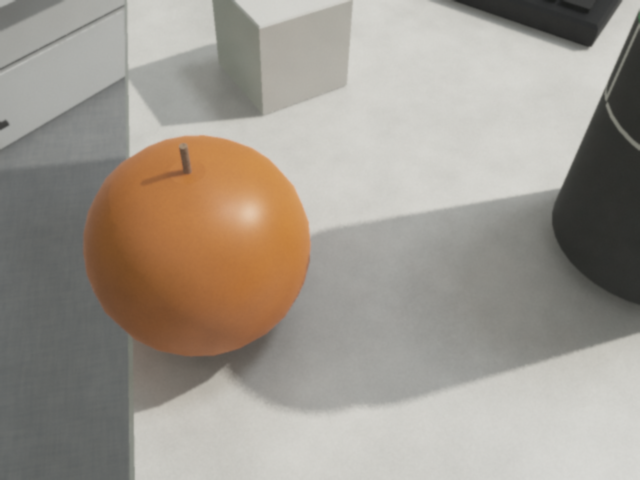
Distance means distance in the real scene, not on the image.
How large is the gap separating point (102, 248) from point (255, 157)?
55mm

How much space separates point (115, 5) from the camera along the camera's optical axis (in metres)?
1.208

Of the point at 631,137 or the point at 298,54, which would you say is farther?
the point at 298,54

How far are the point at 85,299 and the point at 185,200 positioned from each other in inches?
33.49

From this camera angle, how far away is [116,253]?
191 mm

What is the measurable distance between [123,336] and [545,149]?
759 mm

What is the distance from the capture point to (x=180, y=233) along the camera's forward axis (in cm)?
18.6

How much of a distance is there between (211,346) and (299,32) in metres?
0.159

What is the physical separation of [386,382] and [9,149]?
44.59 inches

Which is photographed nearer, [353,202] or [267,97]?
[353,202]

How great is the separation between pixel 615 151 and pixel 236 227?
129 mm

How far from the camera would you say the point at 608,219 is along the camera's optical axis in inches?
9.14

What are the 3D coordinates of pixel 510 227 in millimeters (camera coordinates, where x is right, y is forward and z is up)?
(80, 277, 5)

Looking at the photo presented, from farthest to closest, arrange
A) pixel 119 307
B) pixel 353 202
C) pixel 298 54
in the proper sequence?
pixel 298 54 > pixel 353 202 > pixel 119 307

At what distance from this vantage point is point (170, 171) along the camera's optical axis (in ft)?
0.642

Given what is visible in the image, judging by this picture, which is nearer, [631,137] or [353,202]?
[631,137]

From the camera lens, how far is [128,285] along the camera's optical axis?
191 mm

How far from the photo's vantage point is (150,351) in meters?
0.234

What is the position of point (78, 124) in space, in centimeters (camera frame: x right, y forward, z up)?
(-45.0, 122.8, 21.5)

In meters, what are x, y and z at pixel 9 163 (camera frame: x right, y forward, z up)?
(-0.545, 1.156, 0.134)

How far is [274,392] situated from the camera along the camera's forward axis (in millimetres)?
226

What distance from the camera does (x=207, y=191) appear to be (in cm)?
19.2

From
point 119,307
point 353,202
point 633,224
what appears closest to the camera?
point 119,307
